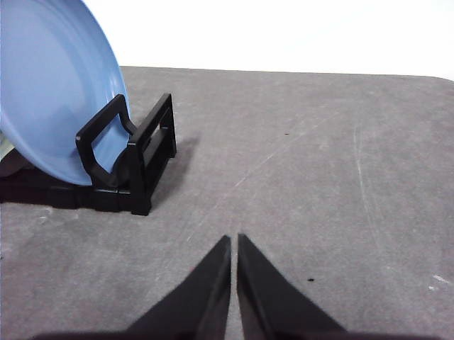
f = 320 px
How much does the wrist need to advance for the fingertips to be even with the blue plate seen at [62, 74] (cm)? 23.0cm
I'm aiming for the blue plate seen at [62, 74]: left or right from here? Left
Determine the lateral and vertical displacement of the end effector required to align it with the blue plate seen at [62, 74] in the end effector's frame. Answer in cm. 17.1cm to the left; 4.5cm up
